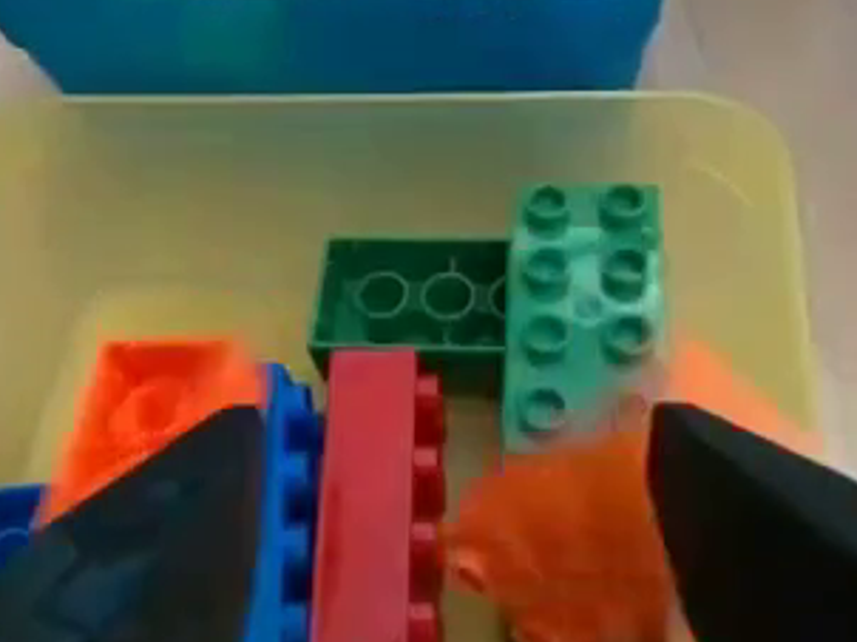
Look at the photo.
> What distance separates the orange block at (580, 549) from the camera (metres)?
Depth: 0.166 m.
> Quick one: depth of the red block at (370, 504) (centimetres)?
Estimated at 18.1 cm.
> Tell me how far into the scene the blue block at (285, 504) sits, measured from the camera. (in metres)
About 0.185 m.
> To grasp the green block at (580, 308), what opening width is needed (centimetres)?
Probably around 3.1 cm.
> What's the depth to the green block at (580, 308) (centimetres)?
18.5 cm.
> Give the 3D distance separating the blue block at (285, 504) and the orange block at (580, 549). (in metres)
Straight line: 0.058 m.
